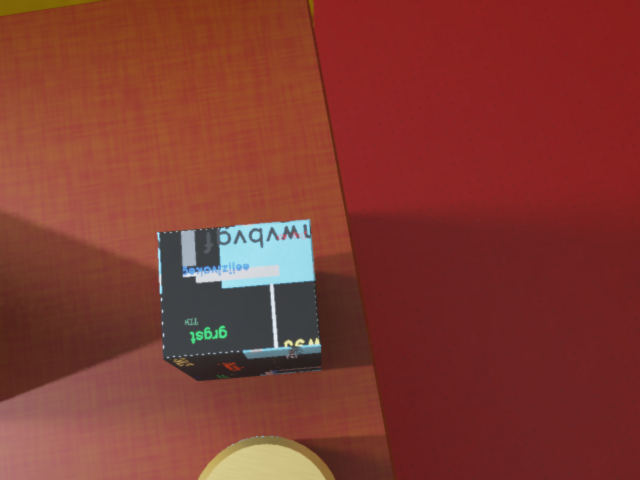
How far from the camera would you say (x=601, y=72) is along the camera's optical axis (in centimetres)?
143.3

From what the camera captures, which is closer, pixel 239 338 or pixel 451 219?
pixel 239 338

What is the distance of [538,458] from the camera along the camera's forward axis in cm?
128.5

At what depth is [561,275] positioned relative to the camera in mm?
1351

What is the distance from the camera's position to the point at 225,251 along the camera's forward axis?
1.426 feet

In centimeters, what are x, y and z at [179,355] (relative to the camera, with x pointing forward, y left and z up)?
(42.2, 6.8, -5.6)

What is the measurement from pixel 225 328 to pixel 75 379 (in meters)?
0.162

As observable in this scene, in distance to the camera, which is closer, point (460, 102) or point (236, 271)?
point (236, 271)

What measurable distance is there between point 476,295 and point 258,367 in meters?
0.895

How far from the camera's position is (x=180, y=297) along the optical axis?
429 mm

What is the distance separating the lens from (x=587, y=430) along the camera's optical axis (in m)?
1.294

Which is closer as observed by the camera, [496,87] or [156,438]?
[156,438]

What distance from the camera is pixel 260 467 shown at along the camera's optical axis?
0.421m

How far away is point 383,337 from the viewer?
1.329 m

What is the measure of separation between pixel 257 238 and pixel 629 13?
1219 millimetres

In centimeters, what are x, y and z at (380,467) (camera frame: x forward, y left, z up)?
(52.7, -3.6, -13.7)

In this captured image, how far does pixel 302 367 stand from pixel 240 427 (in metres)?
0.058
